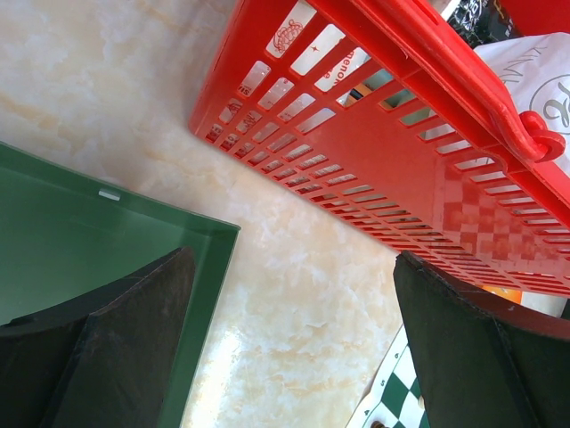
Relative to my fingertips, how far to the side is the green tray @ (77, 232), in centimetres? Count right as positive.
-16.3
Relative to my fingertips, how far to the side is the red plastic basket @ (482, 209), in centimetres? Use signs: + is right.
13.3
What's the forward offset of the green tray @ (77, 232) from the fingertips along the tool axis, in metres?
0.076
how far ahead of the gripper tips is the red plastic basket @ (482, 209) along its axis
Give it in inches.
3.0
